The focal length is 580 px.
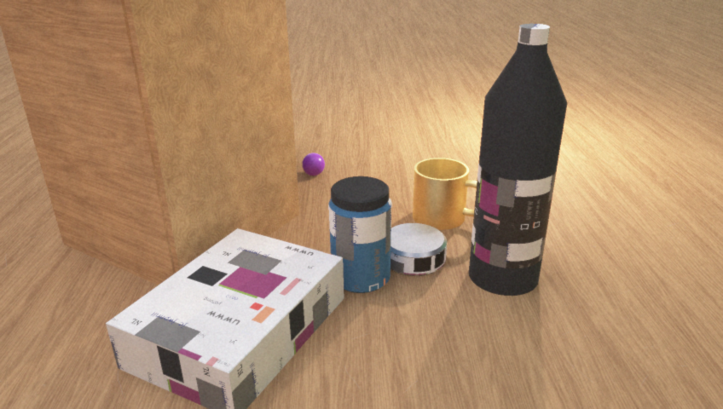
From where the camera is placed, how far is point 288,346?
1.971 feet

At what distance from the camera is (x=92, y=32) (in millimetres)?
599

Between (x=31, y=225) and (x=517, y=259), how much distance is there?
704 millimetres

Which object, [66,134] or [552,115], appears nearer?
[552,115]

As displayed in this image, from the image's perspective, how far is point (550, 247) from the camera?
2.636 feet

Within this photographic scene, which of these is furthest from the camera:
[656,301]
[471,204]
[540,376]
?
[471,204]

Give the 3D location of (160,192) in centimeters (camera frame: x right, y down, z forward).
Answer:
(-22.7, -1.3, 65.6)

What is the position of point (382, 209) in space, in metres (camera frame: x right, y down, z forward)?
(0.024, 0.005, 0.669)

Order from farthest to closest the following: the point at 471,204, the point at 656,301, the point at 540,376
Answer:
the point at 471,204
the point at 656,301
the point at 540,376

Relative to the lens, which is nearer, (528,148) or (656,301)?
(528,148)

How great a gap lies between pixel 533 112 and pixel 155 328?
17.18 inches

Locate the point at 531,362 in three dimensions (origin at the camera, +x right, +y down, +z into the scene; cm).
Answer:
(17.7, 16.5, 60.4)

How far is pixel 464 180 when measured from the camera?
82.6 centimetres

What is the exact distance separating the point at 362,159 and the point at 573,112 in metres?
0.54

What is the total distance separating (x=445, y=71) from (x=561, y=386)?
120.0 cm

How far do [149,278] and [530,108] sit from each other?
0.50 m

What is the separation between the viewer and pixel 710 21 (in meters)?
2.26

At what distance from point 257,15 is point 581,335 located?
532 millimetres

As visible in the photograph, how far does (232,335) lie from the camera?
55.5cm

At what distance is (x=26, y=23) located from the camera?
2.140ft

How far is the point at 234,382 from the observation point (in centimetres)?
52.2

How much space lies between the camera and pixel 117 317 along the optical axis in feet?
1.90
